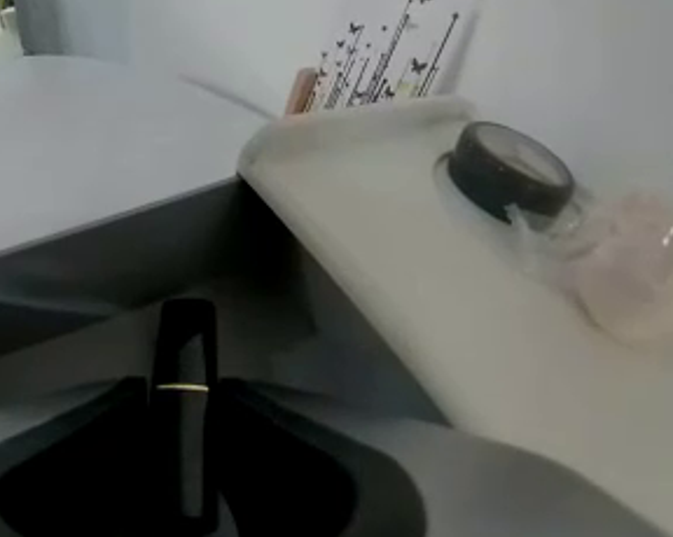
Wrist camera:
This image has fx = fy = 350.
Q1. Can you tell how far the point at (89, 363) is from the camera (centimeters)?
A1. It's 11.5 cm away.

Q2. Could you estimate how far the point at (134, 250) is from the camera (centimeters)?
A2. 10.9 cm or so.

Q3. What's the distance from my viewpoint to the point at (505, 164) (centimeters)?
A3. That's 12.8 cm.

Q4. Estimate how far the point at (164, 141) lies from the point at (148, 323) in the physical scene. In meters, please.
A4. Estimated: 0.166 m.

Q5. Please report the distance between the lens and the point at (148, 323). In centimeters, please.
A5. 13.3 cm.

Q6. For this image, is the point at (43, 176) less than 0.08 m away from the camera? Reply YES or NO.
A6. NO

